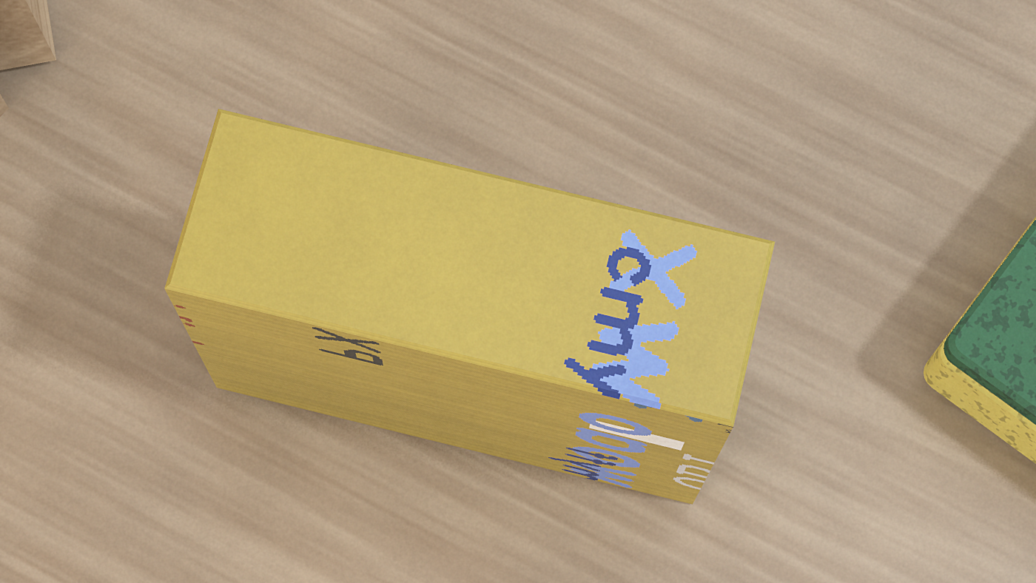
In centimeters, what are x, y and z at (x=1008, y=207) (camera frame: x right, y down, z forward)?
(9.2, -1.6, 41.8)

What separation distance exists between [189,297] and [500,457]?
0.275 ft

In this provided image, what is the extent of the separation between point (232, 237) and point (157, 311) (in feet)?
0.242

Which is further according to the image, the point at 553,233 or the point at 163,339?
the point at 163,339

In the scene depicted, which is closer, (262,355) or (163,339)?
(262,355)

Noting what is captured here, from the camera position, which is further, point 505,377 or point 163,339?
point 163,339

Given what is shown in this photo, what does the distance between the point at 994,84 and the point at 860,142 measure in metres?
0.029

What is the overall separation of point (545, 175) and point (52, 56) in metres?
0.095

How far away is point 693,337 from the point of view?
13.30 inches

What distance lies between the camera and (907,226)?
416mm

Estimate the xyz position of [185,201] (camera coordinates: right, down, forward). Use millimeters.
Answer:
(-62, -17, 416)

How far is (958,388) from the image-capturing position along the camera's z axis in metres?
0.397

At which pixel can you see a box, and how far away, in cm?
(467, 305), 33.9 cm

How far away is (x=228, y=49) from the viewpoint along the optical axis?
0.424 meters

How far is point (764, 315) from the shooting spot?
411mm

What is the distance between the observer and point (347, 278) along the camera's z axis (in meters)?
0.339

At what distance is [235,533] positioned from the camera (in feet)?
1.311

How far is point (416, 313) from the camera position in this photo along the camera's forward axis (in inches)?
13.31
